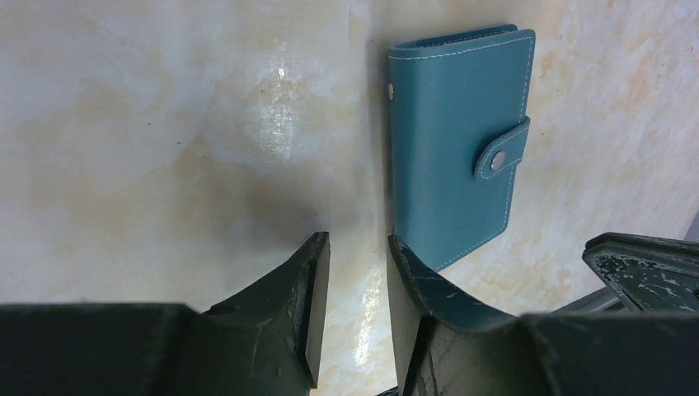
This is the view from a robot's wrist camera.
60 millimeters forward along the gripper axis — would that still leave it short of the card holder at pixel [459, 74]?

nope

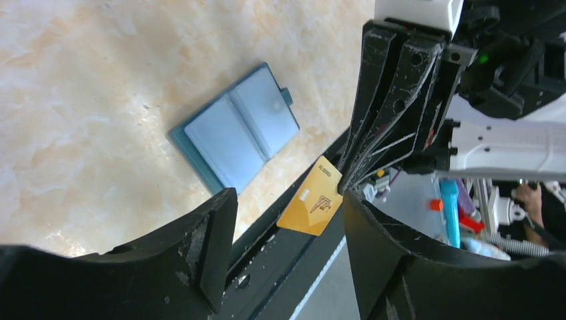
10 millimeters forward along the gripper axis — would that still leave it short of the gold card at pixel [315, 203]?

yep

